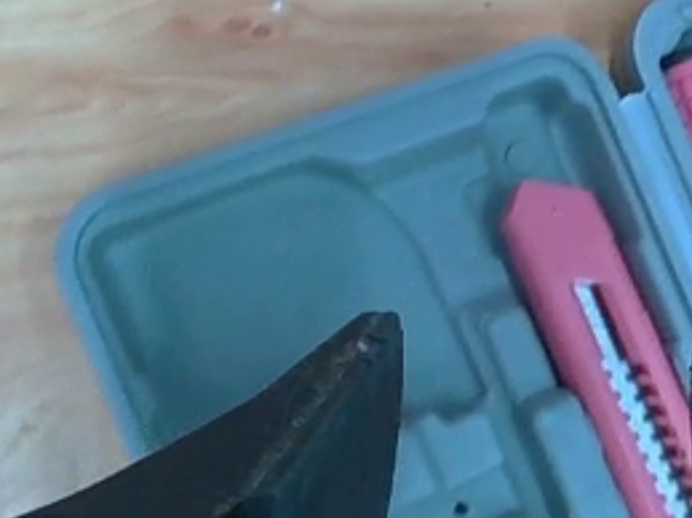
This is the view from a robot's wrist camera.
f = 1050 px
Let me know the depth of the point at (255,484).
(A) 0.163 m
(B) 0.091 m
B
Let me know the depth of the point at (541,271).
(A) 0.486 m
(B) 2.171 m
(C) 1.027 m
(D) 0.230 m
D
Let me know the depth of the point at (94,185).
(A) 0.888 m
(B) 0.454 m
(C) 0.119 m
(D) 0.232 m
D
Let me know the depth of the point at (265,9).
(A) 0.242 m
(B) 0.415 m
A
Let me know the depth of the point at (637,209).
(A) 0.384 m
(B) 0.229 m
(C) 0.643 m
B
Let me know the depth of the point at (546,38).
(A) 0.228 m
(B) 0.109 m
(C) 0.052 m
A
